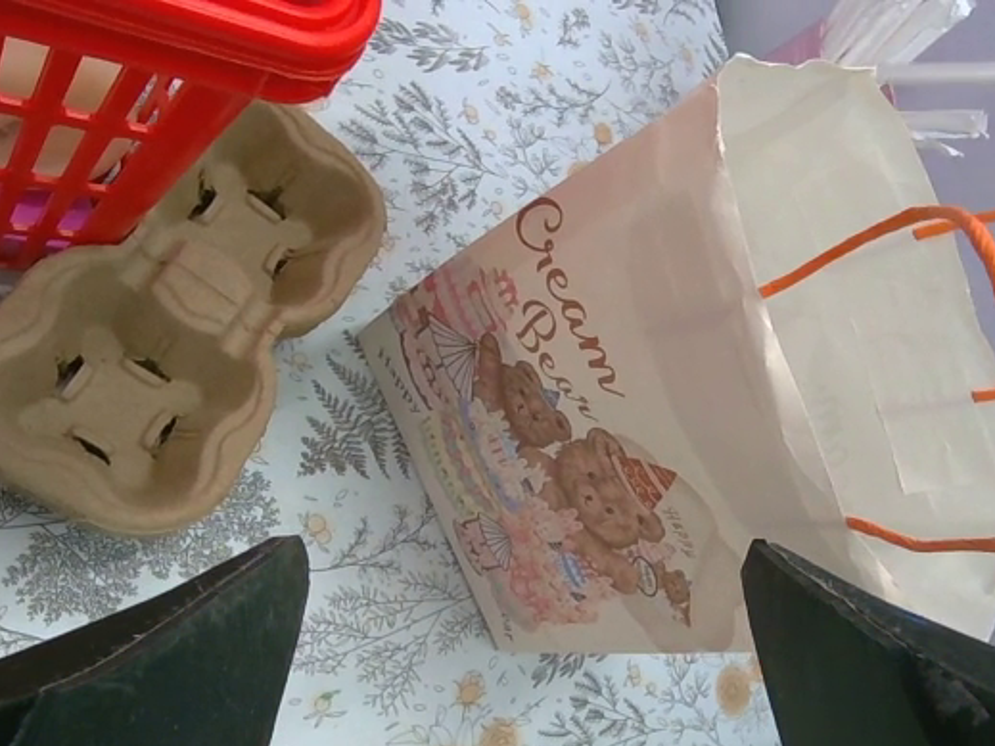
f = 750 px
For alignment with the bag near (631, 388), what lateral step should the arm take in metres?
Right by 0.037 meters.

How far ahead along the tool axis is the bag from the TCP in metres?
Approximately 0.121 meters.

